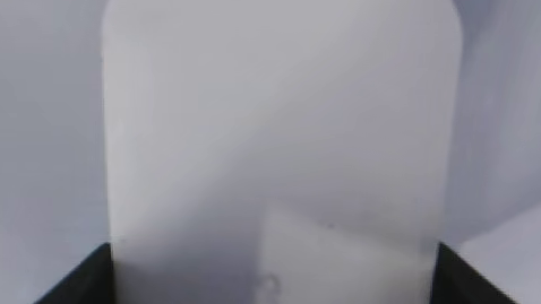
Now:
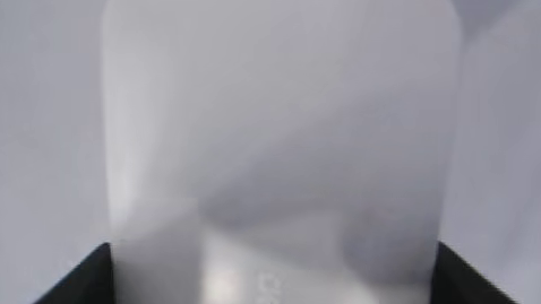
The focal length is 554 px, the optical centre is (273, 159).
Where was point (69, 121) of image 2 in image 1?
[473, 108]
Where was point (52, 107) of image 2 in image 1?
[461, 85]
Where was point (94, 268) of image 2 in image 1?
on the gripper
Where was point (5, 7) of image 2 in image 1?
out of view
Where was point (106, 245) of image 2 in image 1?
on the gripper
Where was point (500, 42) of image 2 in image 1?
out of view
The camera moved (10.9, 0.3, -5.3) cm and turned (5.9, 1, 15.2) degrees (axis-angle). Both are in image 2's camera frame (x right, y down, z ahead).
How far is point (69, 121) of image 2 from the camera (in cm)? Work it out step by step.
In image 1: (473, 108)
Lens distortion: small
Corrected for the turn = (473, 108) rotated by (-5.9, -1, -15.2) degrees = (448, 116)
Shift in x = 448 - 69 = 379 px
Pixels from centre = 448 - 273 = 175 px
Depth = (focal length × move right - pixels from centre × move ahead) / shift = (554 × 10.9 - 175 × (-5.3)) / 379 = (6038.6 - (-927.5)) / 379 = 6966.1 / 379 = 18.4 cm
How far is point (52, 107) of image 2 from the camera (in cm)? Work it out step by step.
In image 1: (461, 85)
Lens distortion: small
Corrected for the turn = (461, 85) rotated by (-5.9, -1, -15.2) degrees = (430, 98)
Shift in x = 430 - 52 = 378 px
Pixels from centre = 430 - 273 = 157 px
Depth = (focal length × move right - pixels from centre × move ahead) / shift = (554 × 10.9 - 157 × (-5.3)) / 378 = (6038.6 - (-832.1)) / 378 = 6870.7 / 378 = 18.2 cm
